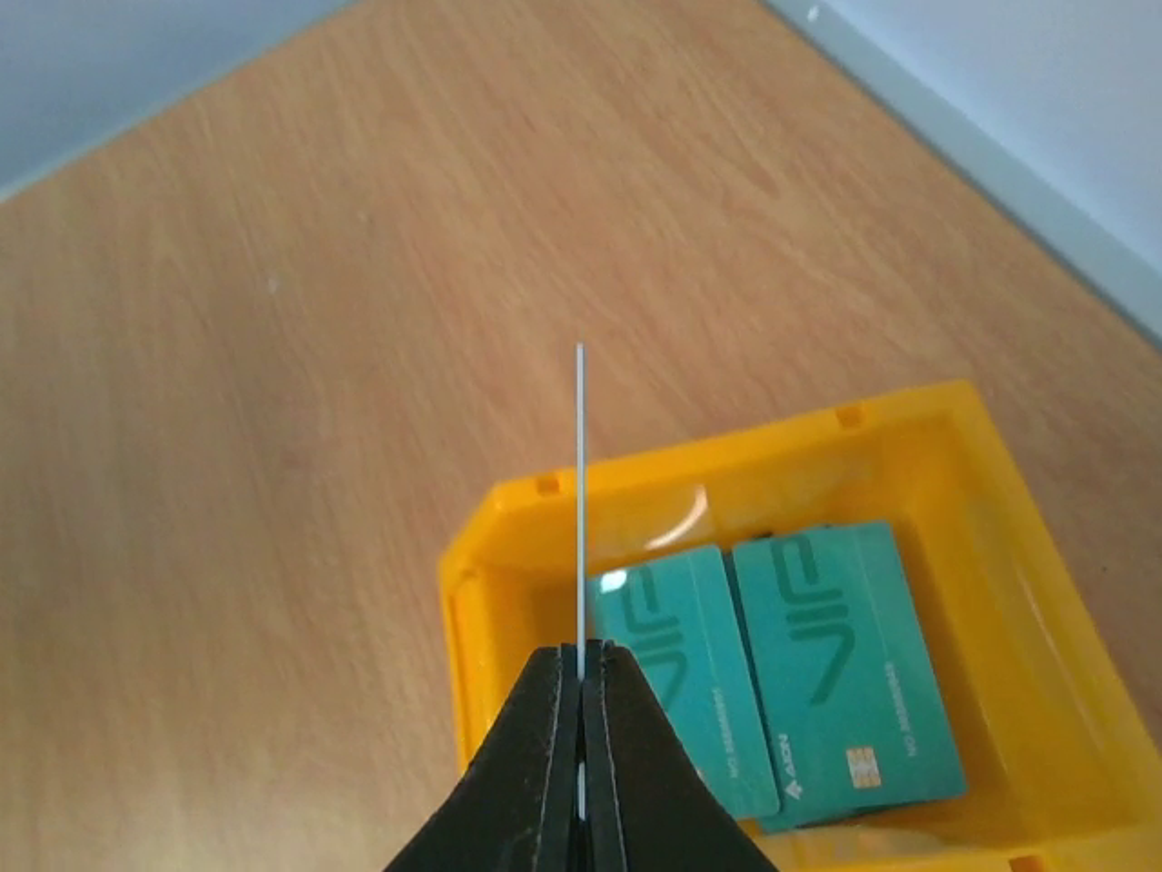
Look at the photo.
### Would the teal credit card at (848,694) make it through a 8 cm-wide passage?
yep

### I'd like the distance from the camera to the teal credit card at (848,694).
around 22.4 cm

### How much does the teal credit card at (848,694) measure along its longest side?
around 8.6 cm

